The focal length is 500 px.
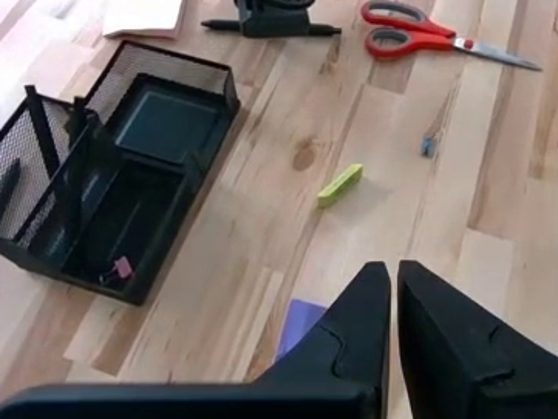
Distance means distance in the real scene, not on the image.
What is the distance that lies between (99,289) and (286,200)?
0.528ft

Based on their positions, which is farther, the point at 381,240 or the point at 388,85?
the point at 388,85

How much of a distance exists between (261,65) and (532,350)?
47.5cm

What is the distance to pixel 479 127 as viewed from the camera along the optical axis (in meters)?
0.457

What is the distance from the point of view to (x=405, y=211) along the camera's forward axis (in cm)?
42.5

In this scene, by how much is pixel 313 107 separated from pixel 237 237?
14.8 cm

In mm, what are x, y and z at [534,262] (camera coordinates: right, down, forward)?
(214, 45, 395)

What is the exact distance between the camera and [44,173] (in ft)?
1.327

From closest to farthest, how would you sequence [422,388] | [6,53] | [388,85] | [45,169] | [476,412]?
[476,412], [422,388], [45,169], [388,85], [6,53]

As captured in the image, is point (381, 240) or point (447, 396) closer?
point (447, 396)

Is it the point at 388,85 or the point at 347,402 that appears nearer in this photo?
the point at 347,402

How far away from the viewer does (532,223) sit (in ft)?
1.346

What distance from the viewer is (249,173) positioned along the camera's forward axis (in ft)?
1.486

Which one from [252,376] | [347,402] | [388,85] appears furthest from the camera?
[388,85]

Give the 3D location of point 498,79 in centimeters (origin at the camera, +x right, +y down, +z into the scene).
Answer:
(22.3, -13.3, 48.0)

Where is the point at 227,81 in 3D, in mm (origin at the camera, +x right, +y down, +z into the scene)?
(-43, -112, 446)

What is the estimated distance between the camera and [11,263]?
432mm

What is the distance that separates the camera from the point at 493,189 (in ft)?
1.403

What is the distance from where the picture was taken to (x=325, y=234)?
1.383ft

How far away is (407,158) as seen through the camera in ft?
1.469

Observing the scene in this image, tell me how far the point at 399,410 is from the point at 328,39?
0.362 meters

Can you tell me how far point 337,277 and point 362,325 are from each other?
335mm

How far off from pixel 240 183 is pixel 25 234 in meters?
0.170
